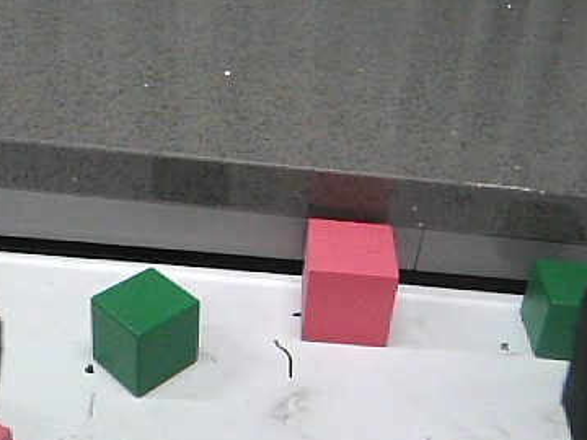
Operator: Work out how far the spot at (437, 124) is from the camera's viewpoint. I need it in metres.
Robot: 0.635
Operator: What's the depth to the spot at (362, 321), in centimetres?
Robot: 54.2
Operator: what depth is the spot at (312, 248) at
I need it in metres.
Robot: 0.538
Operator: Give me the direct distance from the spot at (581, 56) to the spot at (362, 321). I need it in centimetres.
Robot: 42.2
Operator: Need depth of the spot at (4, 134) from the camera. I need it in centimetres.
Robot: 55.7
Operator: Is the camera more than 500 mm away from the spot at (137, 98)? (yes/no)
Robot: Yes
